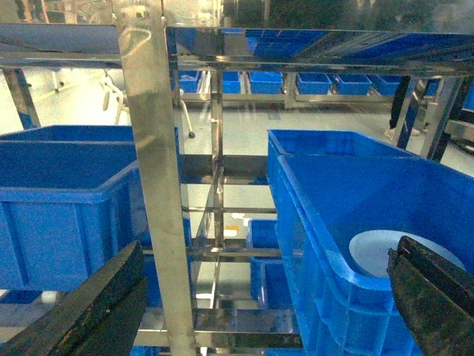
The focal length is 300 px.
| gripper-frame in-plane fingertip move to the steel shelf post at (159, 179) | Left by 0.089 metres, down by 0.074 metres |
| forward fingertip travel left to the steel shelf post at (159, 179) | 0.181 metres |
